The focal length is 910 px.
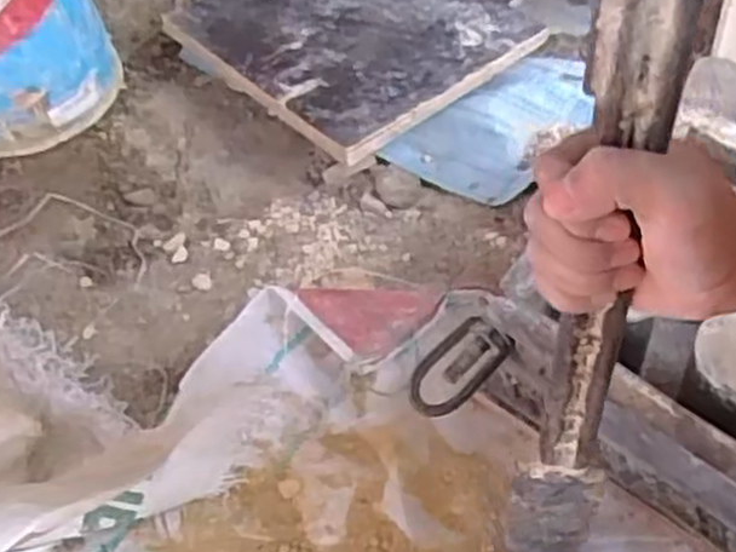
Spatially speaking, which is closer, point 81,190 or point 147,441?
point 147,441

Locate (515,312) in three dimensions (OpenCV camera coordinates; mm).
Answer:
(95, 24, 573)

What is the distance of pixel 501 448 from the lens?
654 millimetres

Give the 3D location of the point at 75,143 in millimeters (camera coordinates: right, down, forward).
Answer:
(-253, -116, 862)

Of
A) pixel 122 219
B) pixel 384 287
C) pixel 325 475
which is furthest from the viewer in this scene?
pixel 122 219

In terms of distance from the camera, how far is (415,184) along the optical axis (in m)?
0.801

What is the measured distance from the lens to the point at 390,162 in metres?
0.824

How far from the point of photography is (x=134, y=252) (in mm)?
804

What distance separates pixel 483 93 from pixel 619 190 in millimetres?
488

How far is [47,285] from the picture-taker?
0.775 metres

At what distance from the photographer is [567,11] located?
0.903 meters

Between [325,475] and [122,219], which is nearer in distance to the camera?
[325,475]

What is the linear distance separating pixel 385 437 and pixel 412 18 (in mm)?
417

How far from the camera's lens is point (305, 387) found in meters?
0.691

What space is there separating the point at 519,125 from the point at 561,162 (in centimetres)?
45.6

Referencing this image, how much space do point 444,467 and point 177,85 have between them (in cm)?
47.0

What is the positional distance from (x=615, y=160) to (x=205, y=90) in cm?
62.0

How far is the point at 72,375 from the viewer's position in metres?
0.723

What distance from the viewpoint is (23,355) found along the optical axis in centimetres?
72.9

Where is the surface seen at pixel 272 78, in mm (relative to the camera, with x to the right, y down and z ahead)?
(-77, -169, 813)

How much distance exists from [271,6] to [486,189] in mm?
270

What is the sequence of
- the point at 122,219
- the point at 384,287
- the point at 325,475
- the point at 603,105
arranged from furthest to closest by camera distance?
the point at 122,219
the point at 384,287
the point at 325,475
the point at 603,105

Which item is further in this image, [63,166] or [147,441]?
[63,166]
